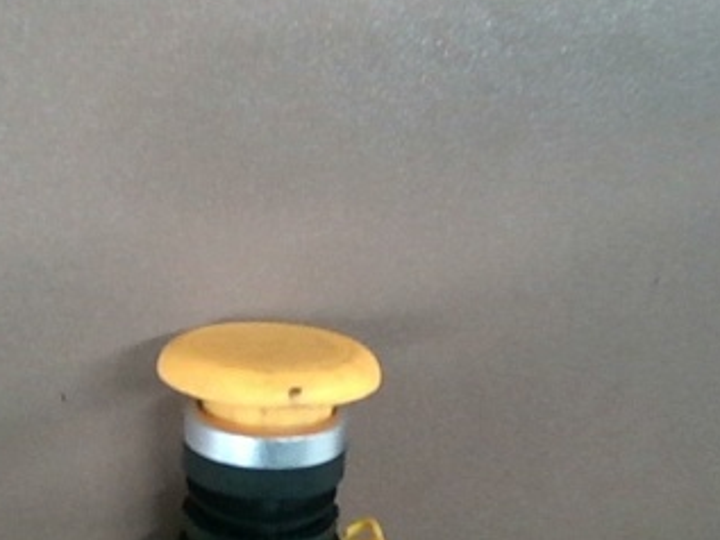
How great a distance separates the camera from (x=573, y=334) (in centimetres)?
18.4

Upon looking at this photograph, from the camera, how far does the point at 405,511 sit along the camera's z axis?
0.180 metres

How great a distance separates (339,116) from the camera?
0.547 feet

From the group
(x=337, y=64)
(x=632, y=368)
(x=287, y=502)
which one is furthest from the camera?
(x=632, y=368)

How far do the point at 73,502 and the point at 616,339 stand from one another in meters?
0.115

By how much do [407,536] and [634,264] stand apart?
73 millimetres

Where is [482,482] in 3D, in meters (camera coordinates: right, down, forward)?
(0.026, 0.045, 0.183)

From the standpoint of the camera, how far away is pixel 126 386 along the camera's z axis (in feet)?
0.536

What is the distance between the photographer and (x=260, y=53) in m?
0.162

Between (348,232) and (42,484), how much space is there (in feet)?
0.249

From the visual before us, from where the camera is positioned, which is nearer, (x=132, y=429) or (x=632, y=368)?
(x=132, y=429)

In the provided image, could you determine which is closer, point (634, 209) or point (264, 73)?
point (264, 73)

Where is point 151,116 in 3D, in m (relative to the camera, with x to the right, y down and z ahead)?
(-0.037, -0.027, 0.159)

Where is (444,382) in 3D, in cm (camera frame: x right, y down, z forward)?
(1.7, 2.3, 17.8)

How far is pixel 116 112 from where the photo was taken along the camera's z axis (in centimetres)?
15.7

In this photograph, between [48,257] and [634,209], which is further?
[634,209]

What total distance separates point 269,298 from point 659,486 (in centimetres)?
9.7

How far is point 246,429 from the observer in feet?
0.467

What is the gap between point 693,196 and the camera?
0.186m

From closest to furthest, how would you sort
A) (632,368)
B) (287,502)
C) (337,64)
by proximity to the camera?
(287,502) → (337,64) → (632,368)

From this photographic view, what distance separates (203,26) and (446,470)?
9.8 cm

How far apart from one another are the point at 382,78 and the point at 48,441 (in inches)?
3.63

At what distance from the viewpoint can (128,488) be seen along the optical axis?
0.544 ft
